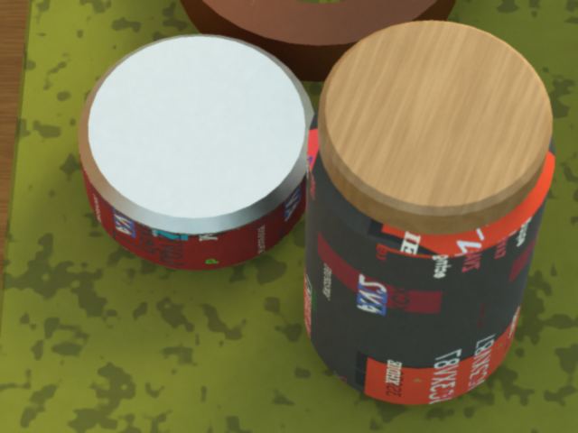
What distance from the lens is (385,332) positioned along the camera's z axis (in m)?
0.59

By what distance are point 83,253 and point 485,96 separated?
0.614 feet

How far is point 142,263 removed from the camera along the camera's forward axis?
66.7 cm

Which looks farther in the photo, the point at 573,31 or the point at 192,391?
the point at 573,31

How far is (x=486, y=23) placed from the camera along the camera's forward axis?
0.72 m

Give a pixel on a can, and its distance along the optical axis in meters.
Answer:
[196, 152], 0.650 meters

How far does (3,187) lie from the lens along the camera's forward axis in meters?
1.45

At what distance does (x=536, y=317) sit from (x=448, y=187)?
0.14m

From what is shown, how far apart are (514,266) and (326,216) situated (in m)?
0.06

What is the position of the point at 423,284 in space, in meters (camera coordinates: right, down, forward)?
(0.040, 0.021, 0.558)

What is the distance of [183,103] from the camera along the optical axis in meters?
0.66

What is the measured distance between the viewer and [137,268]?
26.21 inches

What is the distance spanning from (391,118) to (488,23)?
0.628ft

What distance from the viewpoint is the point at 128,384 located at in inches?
25.30

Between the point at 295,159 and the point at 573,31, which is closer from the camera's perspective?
the point at 295,159

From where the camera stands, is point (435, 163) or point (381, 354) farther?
point (381, 354)

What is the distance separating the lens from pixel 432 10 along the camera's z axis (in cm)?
69.9

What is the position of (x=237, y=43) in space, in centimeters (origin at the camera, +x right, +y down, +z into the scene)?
(-1.9, -6.3, 67.3)
